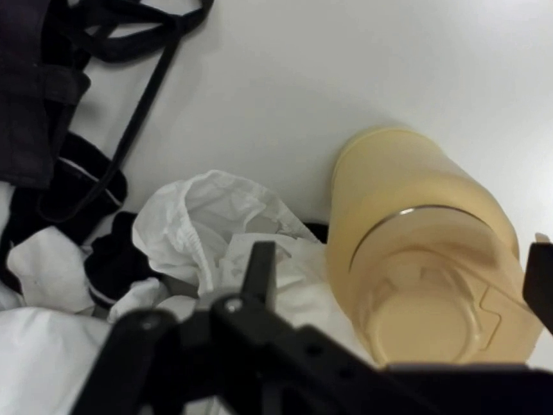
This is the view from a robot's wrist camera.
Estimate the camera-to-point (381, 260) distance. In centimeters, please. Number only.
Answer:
17.2
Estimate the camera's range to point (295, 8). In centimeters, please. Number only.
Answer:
37.2
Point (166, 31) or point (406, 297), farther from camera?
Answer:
point (166, 31)
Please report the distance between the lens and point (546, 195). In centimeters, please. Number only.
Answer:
38.5
